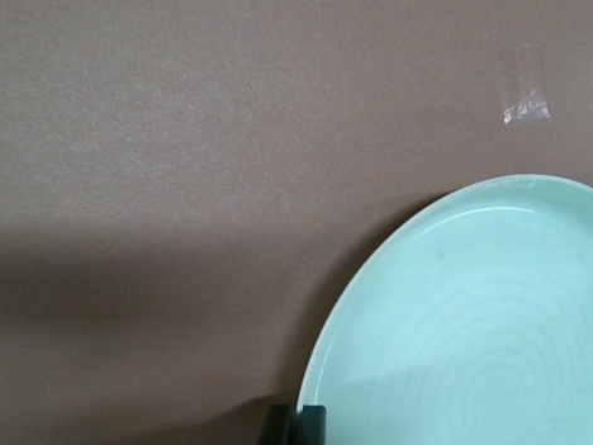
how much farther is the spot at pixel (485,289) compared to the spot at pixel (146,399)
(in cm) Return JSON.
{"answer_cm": 2.6}
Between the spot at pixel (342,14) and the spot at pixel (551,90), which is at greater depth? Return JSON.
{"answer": "spot at pixel (551,90)"}
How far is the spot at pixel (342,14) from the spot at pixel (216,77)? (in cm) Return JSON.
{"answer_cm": 4.9}
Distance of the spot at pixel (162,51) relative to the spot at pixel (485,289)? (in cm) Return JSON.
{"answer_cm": 13.7}
